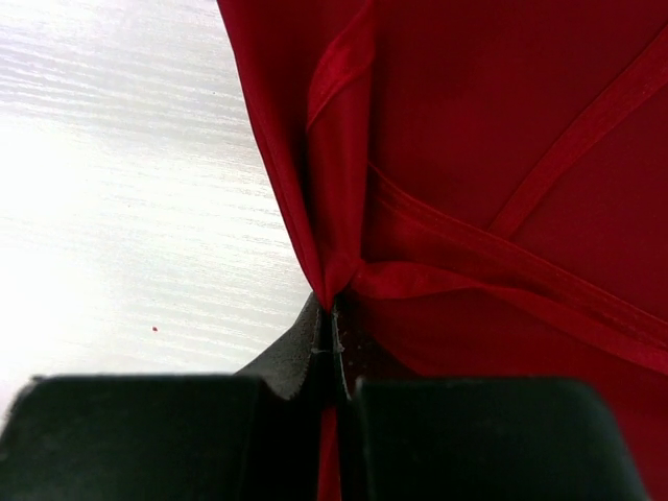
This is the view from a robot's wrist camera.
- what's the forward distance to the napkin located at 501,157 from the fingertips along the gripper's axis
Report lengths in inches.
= 1.2
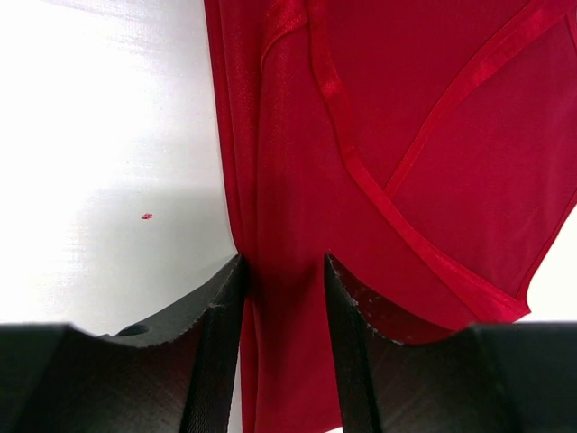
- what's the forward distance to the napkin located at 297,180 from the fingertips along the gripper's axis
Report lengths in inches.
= 1.1
